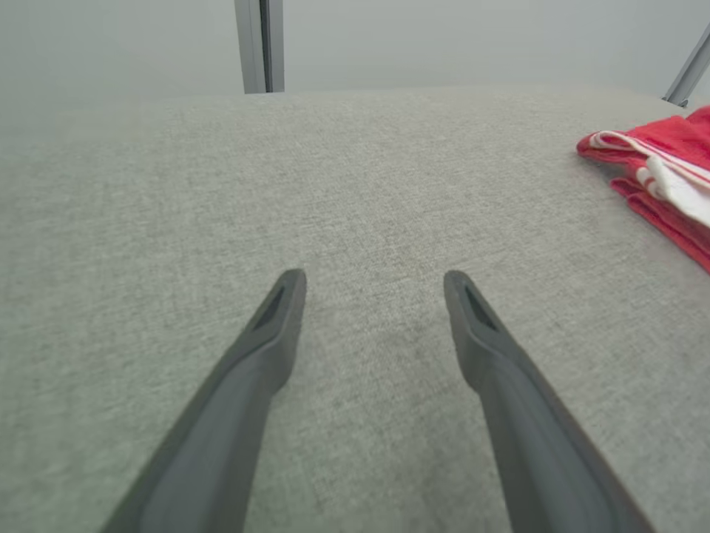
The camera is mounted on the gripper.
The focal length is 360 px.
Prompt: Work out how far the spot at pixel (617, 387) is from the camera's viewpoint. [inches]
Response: Approx. 4.2 inches

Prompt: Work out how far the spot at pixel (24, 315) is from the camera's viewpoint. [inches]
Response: Approx. 4.3 inches

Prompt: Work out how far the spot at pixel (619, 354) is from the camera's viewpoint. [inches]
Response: Approx. 4.5 inches

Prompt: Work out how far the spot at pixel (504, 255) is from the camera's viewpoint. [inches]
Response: Approx. 5.6 inches

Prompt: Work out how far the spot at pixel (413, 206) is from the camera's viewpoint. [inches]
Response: Approx. 6.3 inches

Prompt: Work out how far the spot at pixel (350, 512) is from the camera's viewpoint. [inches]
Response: Approx. 3.2 inches

